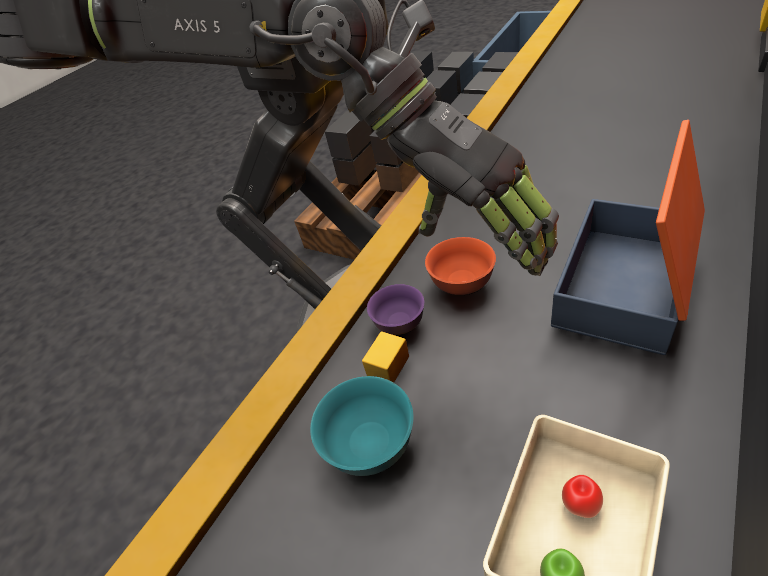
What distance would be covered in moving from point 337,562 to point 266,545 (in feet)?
0.251

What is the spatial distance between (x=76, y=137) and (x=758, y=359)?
14.047ft

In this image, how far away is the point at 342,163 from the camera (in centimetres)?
212.2

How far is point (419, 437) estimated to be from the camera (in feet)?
1.793

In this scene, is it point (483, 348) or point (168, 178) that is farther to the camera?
point (168, 178)

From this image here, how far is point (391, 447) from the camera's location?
532mm

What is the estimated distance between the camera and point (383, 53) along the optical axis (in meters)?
0.386

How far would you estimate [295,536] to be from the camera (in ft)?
1.618

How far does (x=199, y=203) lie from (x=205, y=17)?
7.966 feet

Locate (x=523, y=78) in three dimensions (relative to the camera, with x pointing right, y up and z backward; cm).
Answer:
(31.5, 47.4, -111.6)

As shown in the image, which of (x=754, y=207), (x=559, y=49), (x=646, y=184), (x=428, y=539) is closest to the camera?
(x=428, y=539)

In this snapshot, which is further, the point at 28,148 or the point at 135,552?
the point at 28,148

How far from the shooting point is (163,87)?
411.4 centimetres

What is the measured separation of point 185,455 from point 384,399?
122.5 centimetres

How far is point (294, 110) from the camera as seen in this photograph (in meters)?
0.917

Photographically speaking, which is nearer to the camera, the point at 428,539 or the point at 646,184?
the point at 428,539

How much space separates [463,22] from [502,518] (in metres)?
4.276

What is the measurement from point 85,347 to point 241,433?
1746mm

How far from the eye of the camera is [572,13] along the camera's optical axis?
1373 millimetres

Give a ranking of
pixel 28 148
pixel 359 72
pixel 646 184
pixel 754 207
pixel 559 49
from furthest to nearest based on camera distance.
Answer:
pixel 28 148, pixel 559 49, pixel 646 184, pixel 754 207, pixel 359 72

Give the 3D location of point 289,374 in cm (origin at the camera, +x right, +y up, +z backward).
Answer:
(-11.9, -10.9, -62.3)

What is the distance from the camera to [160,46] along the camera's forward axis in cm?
39.7

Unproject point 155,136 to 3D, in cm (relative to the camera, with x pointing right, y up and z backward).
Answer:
(-157.4, 104.3, -339.9)
